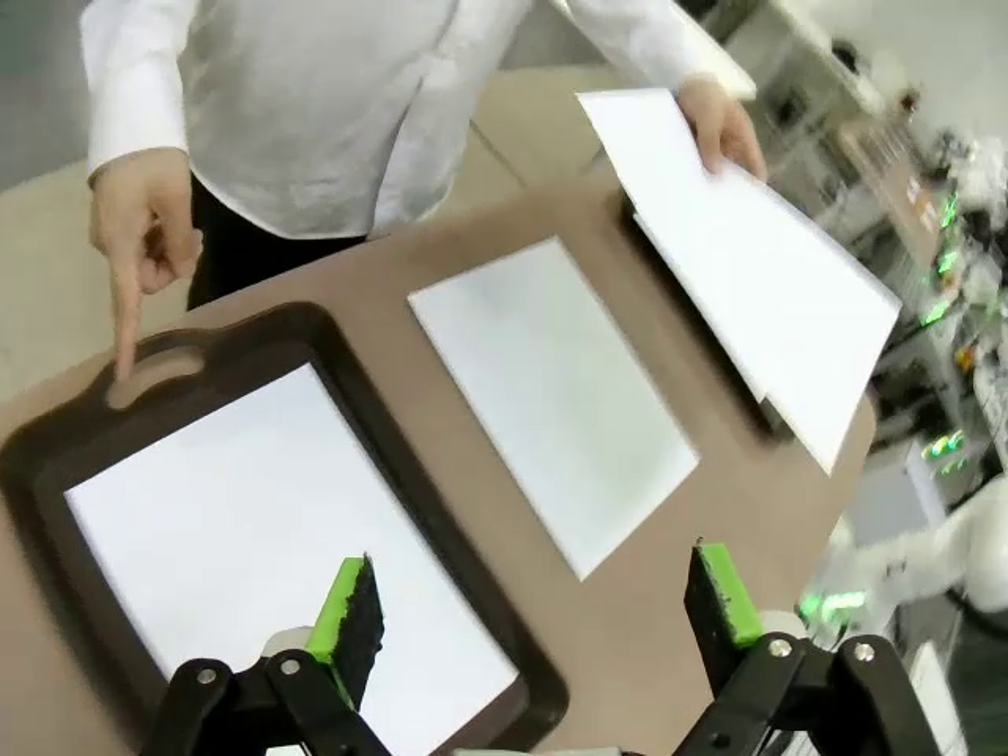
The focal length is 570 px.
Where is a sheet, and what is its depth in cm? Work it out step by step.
Pixel: (575, 418)
Edge pixels: (481, 266), (640, 521)
Size in the image = sqrt((640 - 481)^2 + (521 - 266)^2) = 301 px
Real size: about 29.7 cm
Distance = focal length * real size / size in the image = 570 * 29.7 / 301 = 56.2 cm
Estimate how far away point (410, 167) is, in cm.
57.5
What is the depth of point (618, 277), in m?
0.651
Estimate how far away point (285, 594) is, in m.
0.359
